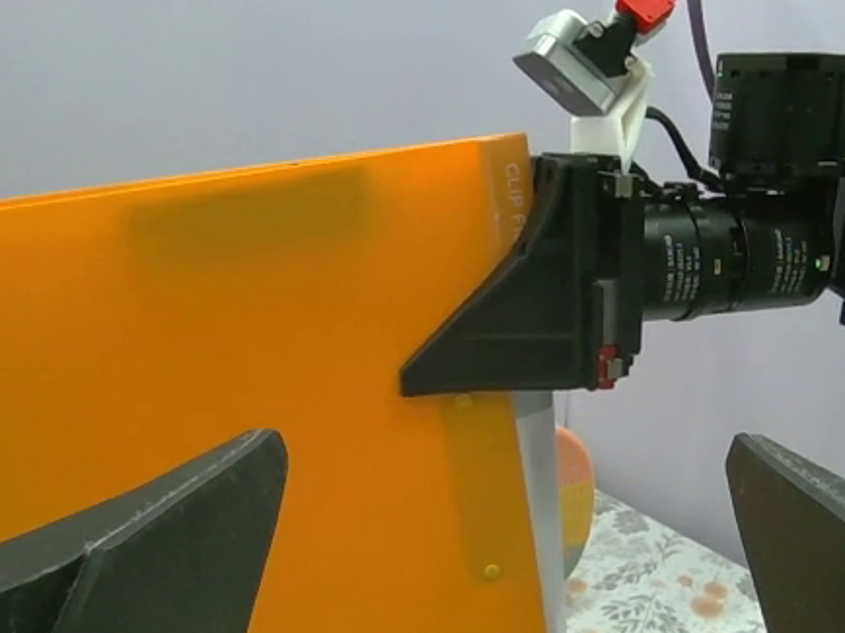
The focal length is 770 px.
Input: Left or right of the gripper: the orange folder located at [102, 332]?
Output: Left.
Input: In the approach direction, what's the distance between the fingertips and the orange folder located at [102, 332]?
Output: About 11.1 centimetres.
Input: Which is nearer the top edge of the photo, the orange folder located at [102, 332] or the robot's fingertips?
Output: The orange folder located at [102, 332].
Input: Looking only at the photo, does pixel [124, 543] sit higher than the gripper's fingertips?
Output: No.
